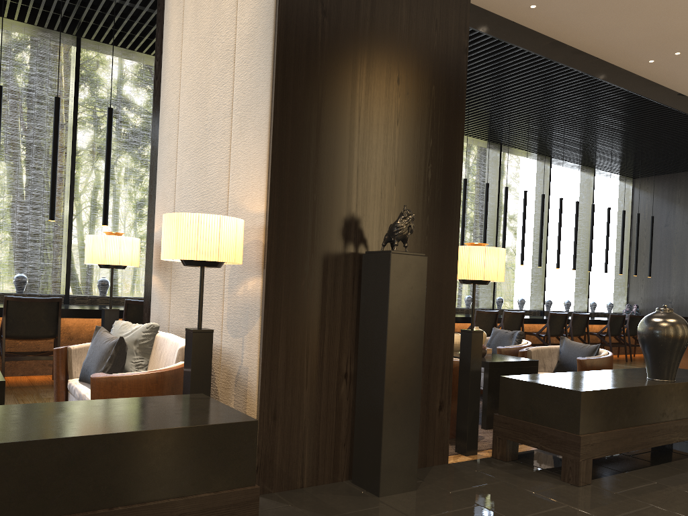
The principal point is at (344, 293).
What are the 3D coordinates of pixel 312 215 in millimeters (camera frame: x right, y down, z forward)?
(-157, -391, 2986)

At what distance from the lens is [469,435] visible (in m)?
3.76

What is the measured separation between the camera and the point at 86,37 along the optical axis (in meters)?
7.26

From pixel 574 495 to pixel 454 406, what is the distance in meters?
1.13

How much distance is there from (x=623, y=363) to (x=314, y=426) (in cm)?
864

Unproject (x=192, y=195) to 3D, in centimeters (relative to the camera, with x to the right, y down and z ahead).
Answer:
(-98, -63, 384)

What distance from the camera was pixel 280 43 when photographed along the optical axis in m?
2.86

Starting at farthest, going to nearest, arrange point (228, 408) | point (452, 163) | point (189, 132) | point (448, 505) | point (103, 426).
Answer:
1. point (189, 132)
2. point (452, 163)
3. point (448, 505)
4. point (228, 408)
5. point (103, 426)

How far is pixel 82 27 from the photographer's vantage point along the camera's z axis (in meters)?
7.23

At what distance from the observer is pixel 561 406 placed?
334 centimetres

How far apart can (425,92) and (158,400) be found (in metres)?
2.20

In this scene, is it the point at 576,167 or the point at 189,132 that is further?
the point at 576,167

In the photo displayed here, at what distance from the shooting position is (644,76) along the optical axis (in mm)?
8296

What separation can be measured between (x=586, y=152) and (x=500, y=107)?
3.39 meters

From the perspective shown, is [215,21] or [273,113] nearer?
[273,113]

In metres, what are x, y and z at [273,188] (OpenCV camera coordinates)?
(-0.34, -0.50, 2.86)

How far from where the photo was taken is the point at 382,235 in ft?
10.6

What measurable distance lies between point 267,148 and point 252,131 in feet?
0.68

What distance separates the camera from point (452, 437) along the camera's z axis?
4.18 meters

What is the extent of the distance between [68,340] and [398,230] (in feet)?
14.9

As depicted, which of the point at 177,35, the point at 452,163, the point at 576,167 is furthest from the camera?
the point at 576,167

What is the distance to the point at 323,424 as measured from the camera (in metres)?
3.06

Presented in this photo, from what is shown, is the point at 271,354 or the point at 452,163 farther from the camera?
the point at 452,163
